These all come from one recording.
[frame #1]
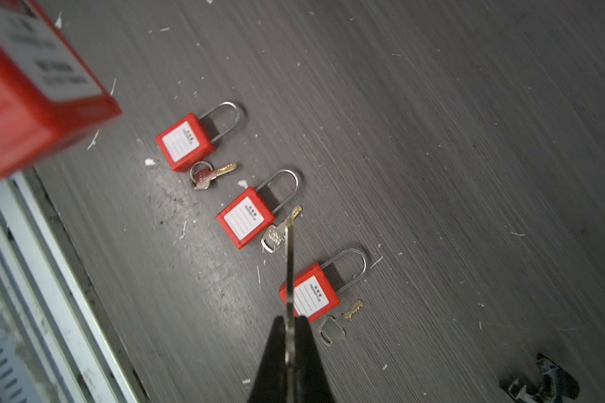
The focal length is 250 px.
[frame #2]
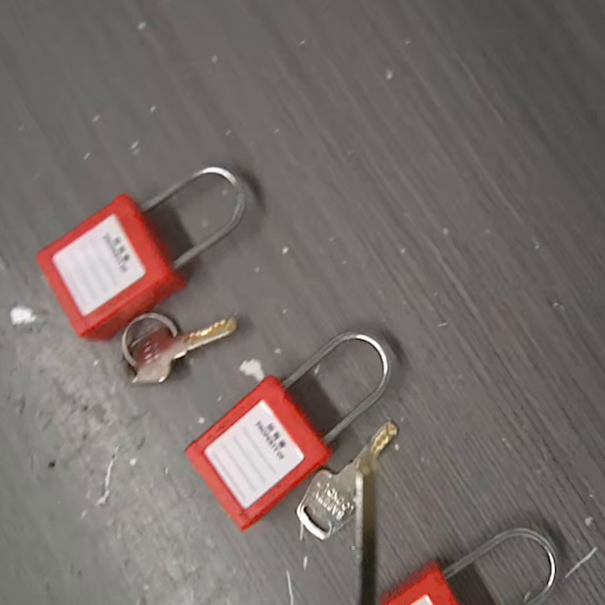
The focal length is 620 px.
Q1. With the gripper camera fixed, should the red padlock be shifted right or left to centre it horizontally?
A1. right

